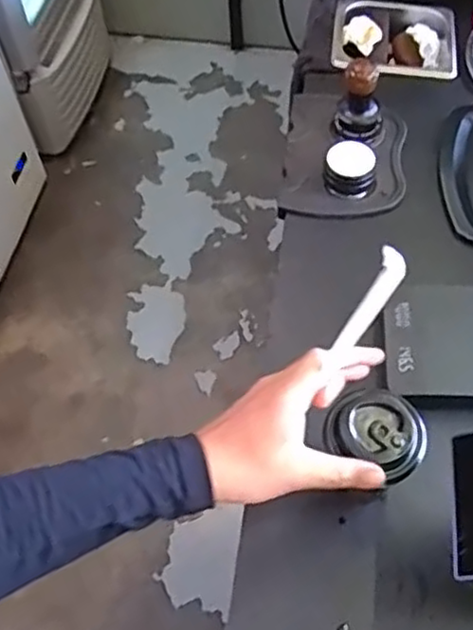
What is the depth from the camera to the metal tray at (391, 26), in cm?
101.5
